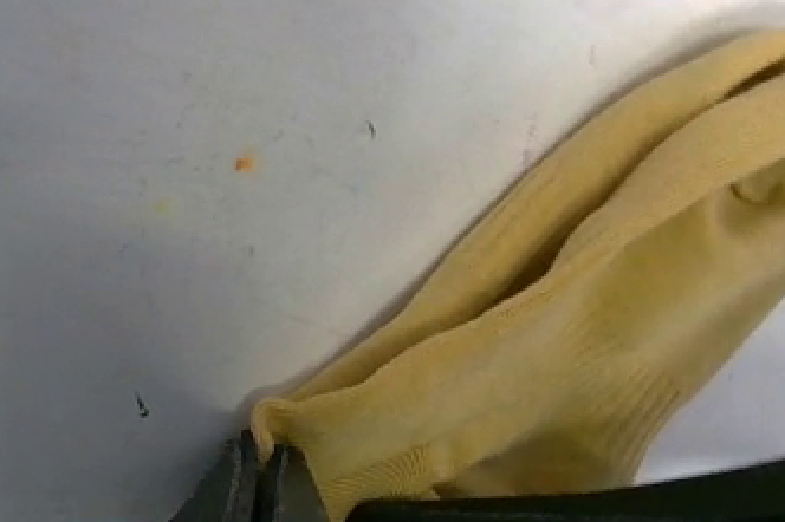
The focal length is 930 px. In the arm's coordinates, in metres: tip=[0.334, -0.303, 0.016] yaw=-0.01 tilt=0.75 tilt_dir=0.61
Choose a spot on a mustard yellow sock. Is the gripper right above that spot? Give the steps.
Mustard yellow sock: at (530, 372)
Spot straight below the gripper: (247, 446)
Gap right in the image ≈ 0.052 m
Gap up in the image ≈ 0.005 m
Image right, in the arm's axes = (cos(yaw), sin(yaw)) = (cos(-0.01), sin(-0.01)) = (1.000, -0.010)
Image up, in the arm's axes = (-sin(yaw), cos(yaw)) = (0.010, 1.000)
Move = gap right × image right + gap up × image up = 0.052 × (1.000, -0.010) + 0.005 × (0.010, 1.000) = (0.052, 0.004) m
Target = tip + move = (0.334, -0.303) + (0.052, 0.004) = (0.386, -0.299) m
Length of the move = √(0.052² + 0.004²) = 0.052 m
Lined up (within 0.02 m)? 0.052 ≥ 0.02, so no
